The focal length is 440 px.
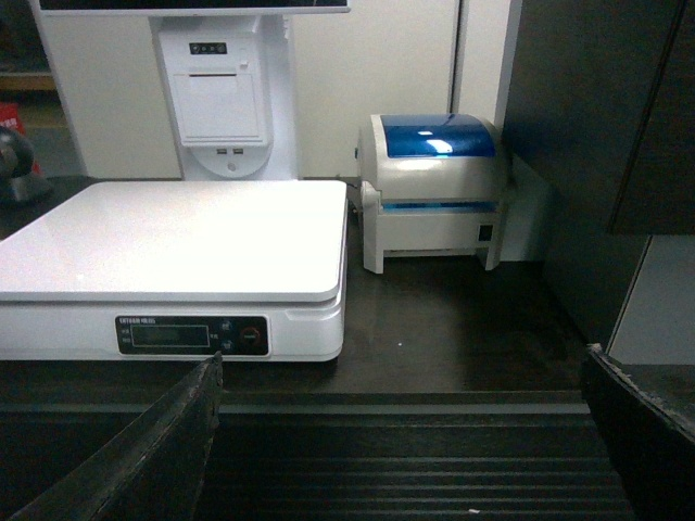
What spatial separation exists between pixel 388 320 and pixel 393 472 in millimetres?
151

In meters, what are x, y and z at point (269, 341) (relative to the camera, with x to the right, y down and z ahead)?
(-0.076, 0.062, 0.377)

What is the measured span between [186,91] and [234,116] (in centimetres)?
6.7

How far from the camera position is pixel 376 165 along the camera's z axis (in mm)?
497

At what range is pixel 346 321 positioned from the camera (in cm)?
47.8

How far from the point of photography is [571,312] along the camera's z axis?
0.476 metres

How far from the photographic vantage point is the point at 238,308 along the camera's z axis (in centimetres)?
36.8

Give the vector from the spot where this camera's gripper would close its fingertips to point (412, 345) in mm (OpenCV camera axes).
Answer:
(45, 54, 343)

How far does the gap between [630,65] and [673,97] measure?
3.5 cm

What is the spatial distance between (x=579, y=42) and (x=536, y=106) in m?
0.097

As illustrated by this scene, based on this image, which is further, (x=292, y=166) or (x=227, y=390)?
(x=292, y=166)

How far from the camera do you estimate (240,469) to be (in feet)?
1.362

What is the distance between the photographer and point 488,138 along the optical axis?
50.4cm

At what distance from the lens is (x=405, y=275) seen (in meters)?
0.562

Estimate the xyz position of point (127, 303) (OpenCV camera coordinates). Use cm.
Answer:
(-19.3, 2.8, 36.7)

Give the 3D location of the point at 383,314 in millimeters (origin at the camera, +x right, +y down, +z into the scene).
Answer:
(28, 50, 490)

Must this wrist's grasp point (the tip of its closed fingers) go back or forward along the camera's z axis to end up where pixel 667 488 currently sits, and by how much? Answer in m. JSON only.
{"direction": "back", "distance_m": 0.026}

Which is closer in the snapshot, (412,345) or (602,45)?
(602,45)

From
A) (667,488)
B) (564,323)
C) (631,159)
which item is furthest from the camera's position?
(564,323)

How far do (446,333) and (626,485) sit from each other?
37.8 centimetres

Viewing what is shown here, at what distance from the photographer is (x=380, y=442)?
0.410 meters

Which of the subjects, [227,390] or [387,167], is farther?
[387,167]

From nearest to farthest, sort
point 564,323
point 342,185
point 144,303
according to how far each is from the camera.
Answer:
point 144,303 < point 564,323 < point 342,185

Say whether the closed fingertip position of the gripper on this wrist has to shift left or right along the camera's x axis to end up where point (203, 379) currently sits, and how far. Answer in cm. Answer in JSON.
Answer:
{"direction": "left", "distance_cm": 4.0}

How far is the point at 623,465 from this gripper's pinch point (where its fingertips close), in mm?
47

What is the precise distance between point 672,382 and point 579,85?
0.905 ft

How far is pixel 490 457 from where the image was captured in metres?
0.419
